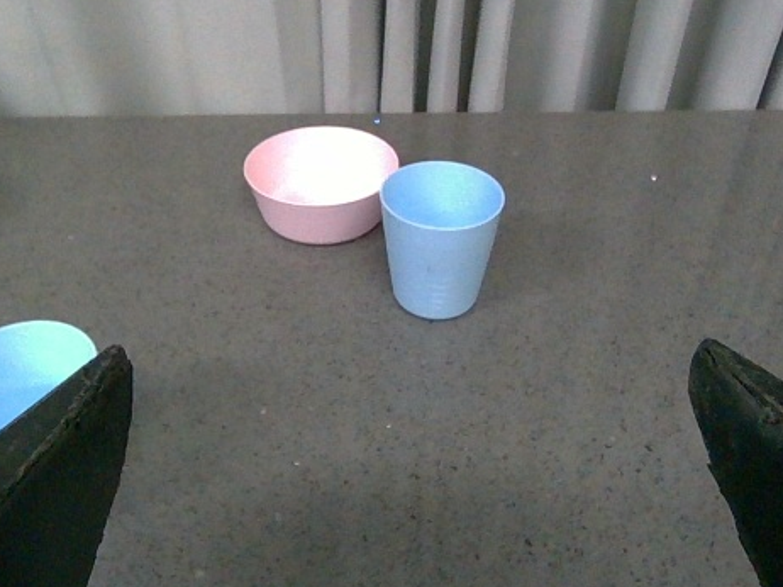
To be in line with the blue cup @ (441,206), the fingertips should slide 51 millimeters to the right.
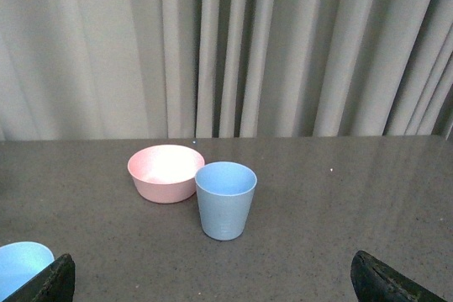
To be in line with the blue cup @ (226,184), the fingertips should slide 49 millimeters to the right.
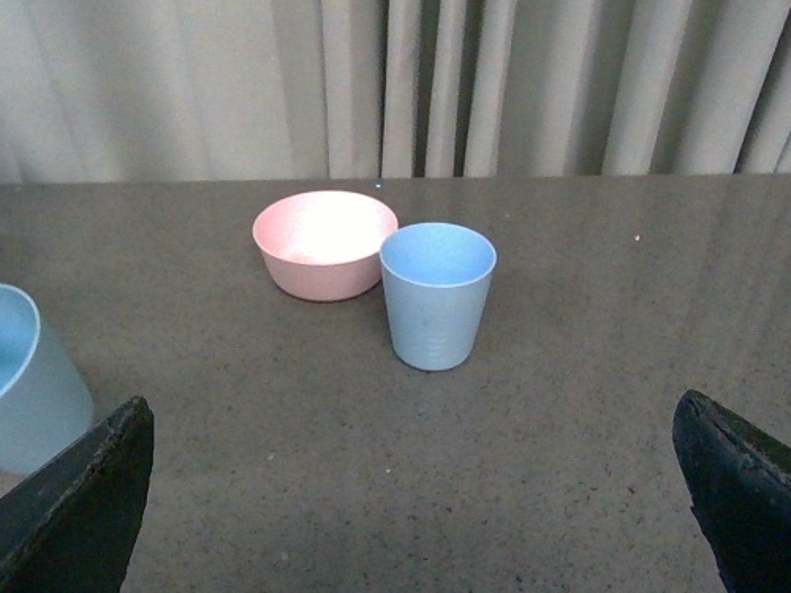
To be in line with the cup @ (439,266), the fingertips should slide 49 millimeters to the right.
